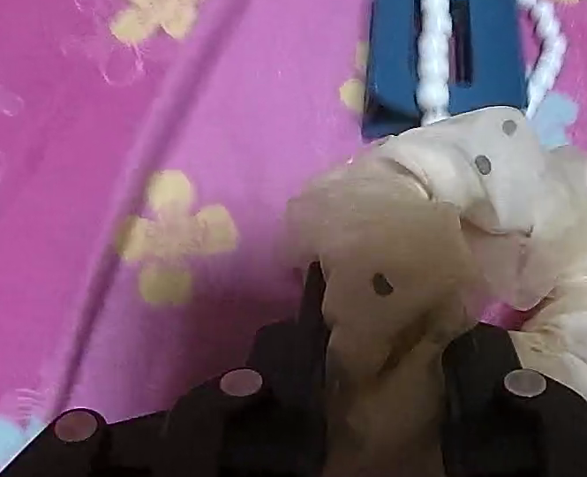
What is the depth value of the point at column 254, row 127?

Roughly 0.170 m from the viewpoint.

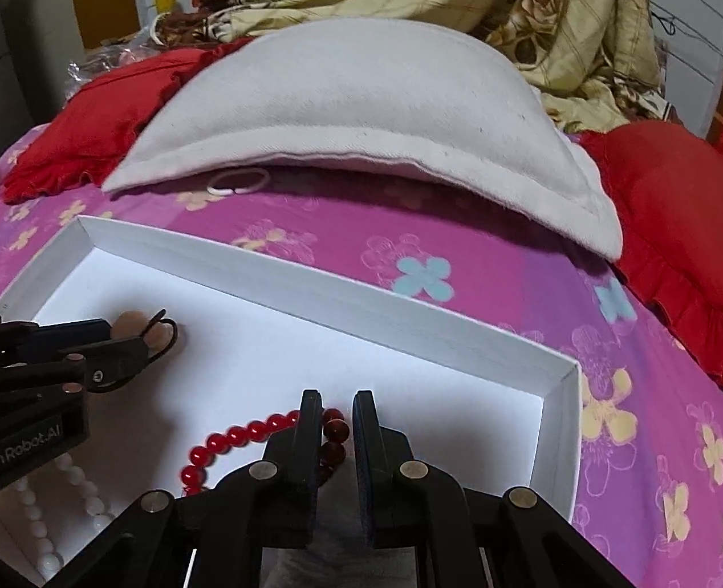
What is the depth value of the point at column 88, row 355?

Roughly 0.110 m from the viewpoint.

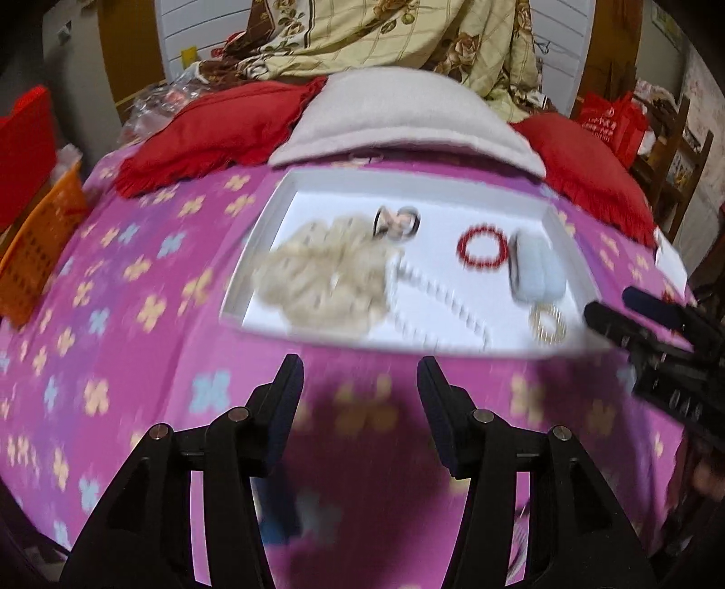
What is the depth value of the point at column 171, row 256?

Roughly 0.264 m from the viewpoint.

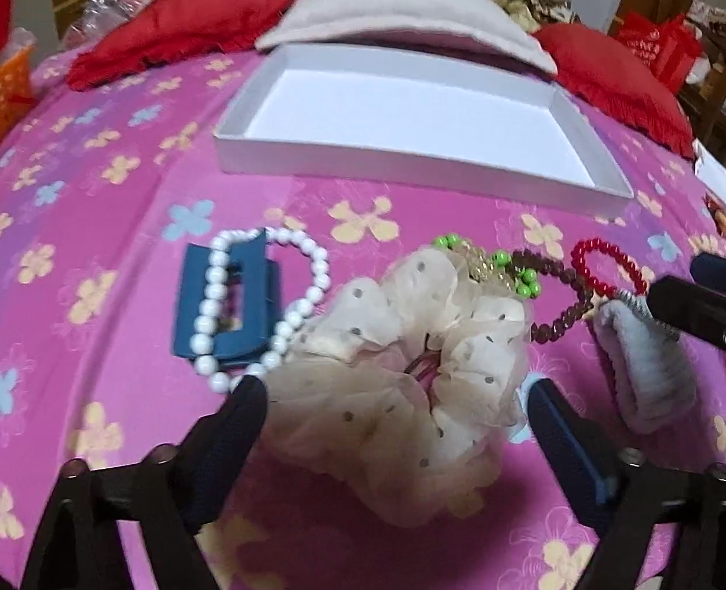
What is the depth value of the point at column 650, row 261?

Roughly 0.234 m from the viewpoint.

